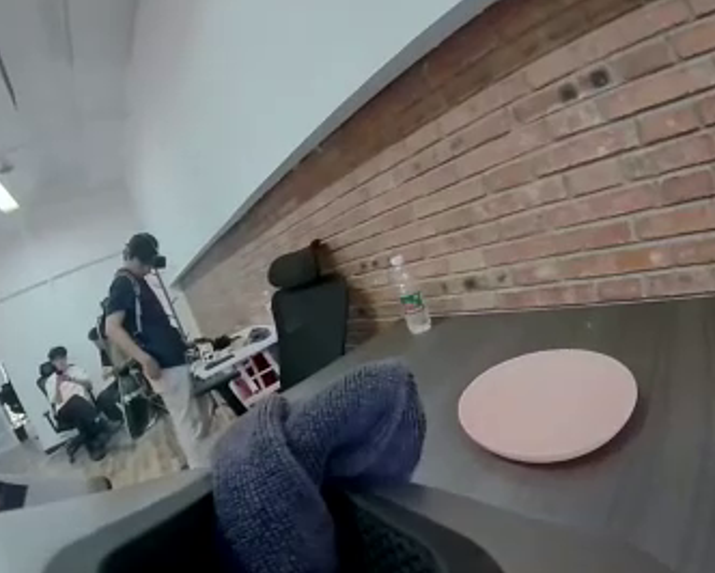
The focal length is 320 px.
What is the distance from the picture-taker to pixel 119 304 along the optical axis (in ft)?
4.476

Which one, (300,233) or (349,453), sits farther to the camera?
(300,233)

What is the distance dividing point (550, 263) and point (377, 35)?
25.65 inches

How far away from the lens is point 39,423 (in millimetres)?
2586

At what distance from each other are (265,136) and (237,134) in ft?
0.736

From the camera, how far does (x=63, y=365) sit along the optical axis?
2708 mm

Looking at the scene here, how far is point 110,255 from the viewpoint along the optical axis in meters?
3.292

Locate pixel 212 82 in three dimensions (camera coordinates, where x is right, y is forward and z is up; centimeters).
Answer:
(-60.6, 124.3, 93.2)

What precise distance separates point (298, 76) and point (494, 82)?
0.555 metres

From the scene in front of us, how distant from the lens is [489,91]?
0.696 metres

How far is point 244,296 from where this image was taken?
87.58 inches

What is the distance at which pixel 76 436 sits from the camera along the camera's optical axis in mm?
2547

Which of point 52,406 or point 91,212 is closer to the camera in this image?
point 52,406

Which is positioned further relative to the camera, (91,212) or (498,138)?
(91,212)

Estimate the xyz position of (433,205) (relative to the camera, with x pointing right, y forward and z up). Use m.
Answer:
(0.217, 0.923, 0.225)

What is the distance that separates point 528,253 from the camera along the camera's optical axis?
0.780 metres

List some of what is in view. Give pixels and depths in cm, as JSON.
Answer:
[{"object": "plate", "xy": [548, 403], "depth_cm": 45.4}, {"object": "cloth", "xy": [315, 472], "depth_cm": 7.9}]

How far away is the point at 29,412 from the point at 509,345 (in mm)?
4834
